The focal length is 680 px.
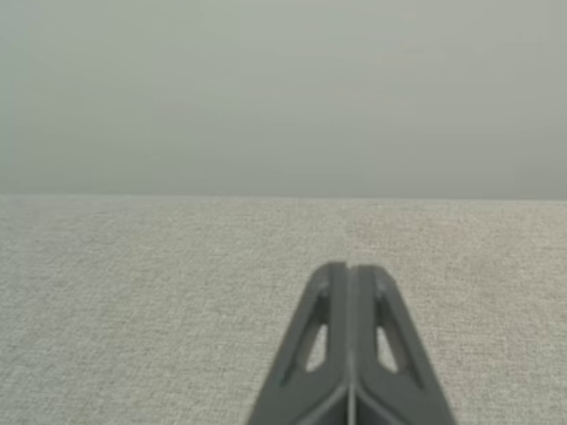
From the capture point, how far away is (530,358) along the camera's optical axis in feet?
0.983

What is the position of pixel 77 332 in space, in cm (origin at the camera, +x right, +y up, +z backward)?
(-10.2, -6.0, -34.5)

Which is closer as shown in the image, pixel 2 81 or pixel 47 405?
pixel 47 405

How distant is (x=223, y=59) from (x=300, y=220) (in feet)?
0.893

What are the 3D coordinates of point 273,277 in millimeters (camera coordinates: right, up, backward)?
(-5, -36, -374)

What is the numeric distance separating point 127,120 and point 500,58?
1.245 feet

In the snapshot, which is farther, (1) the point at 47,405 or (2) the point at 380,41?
(2) the point at 380,41

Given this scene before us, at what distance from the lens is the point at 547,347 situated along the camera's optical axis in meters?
0.305

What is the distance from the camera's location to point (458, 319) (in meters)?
0.328

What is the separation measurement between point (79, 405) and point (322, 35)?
1.363ft

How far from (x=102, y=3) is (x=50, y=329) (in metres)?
0.406

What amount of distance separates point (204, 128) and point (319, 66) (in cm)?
14.2

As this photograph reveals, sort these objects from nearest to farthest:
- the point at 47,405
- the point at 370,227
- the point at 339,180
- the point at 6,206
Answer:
the point at 47,405
the point at 370,227
the point at 6,206
the point at 339,180

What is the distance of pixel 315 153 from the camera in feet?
2.219

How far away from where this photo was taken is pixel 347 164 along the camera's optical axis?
2.203 feet

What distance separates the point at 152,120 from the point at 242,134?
9.9cm

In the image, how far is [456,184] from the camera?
25.65 inches

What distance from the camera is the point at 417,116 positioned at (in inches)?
24.67

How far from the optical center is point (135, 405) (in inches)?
11.69

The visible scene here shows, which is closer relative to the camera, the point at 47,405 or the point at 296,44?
the point at 47,405

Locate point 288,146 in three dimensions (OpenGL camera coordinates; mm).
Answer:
(6, 66, -680)

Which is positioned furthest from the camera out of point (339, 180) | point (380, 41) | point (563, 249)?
point (339, 180)

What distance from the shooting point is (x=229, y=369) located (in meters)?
0.310
